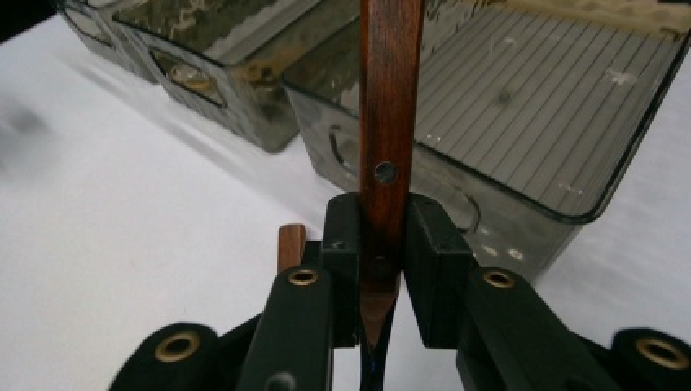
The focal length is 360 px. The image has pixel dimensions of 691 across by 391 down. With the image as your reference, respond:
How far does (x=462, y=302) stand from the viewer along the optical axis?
7.0 cm

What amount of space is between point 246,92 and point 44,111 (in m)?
0.279

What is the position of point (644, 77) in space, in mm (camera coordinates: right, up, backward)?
(206, 81, -242)

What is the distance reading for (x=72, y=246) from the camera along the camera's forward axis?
24.5 centimetres

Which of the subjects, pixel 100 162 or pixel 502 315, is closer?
pixel 502 315

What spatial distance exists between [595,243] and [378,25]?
17.4cm

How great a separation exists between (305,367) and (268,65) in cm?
20.2

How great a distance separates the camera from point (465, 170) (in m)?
0.134

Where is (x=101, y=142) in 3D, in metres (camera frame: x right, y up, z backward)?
(-0.212, 0.046, -0.306)

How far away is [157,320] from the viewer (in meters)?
0.201

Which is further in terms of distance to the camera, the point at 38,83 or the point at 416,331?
the point at 38,83

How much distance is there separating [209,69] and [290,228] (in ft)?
0.361

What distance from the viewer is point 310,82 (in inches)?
7.93

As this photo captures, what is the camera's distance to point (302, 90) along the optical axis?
0.573ft

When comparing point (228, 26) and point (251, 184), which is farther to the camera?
point (228, 26)

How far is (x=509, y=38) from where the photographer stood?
29.2 centimetres

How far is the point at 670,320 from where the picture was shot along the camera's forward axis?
0.513 ft
